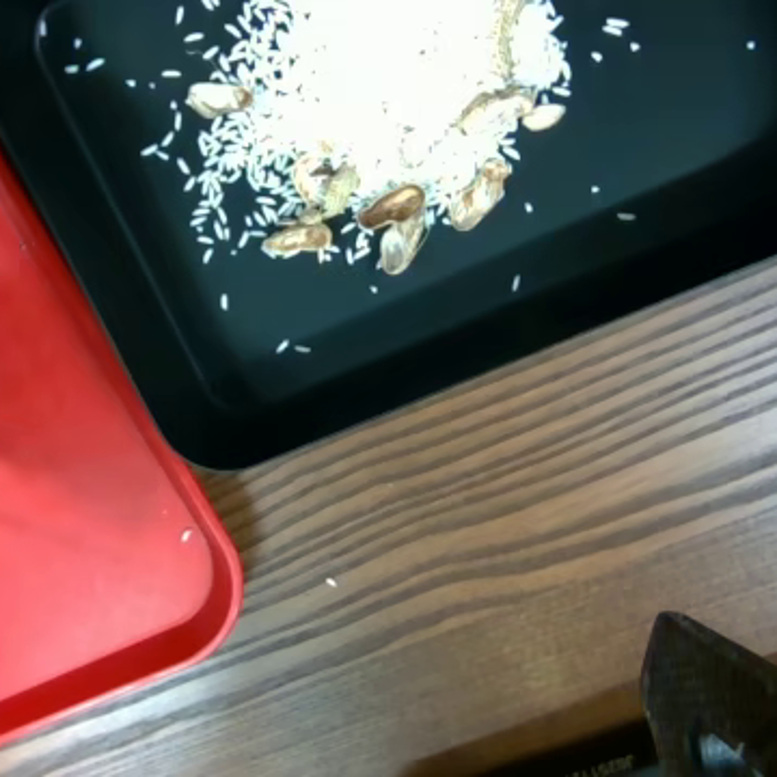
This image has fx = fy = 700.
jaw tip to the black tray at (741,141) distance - 248 millimeters
